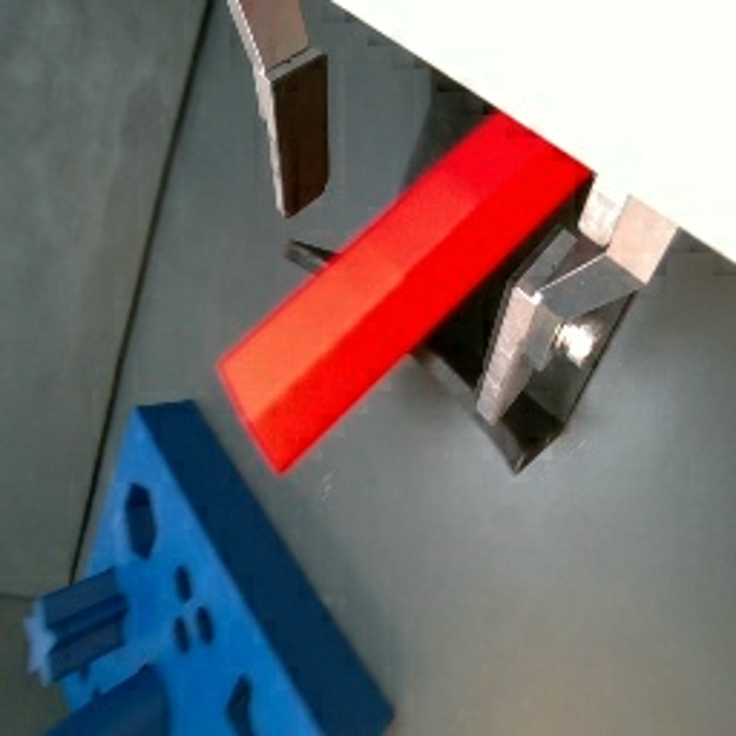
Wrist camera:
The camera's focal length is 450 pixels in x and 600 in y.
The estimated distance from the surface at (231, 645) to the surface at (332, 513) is 83 mm.
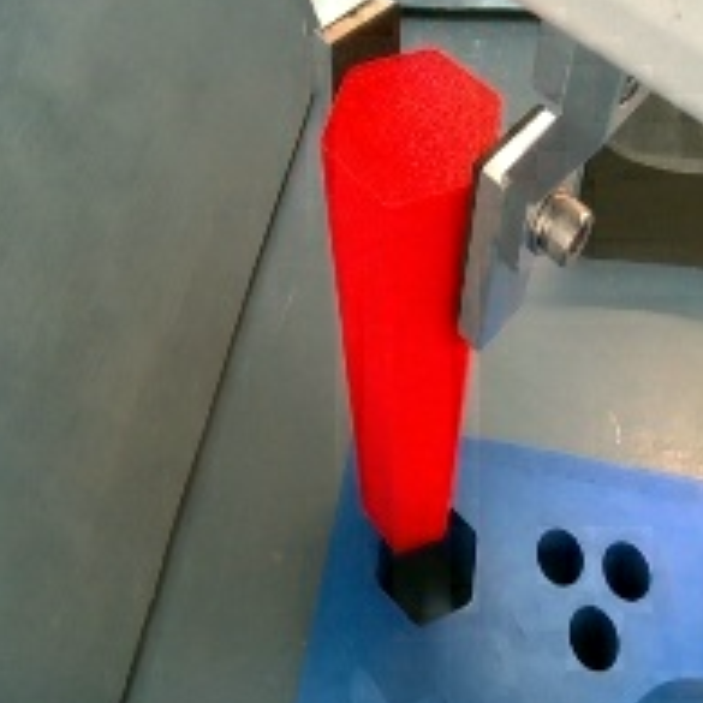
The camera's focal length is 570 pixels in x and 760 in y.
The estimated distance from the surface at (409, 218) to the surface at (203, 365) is 250 mm.
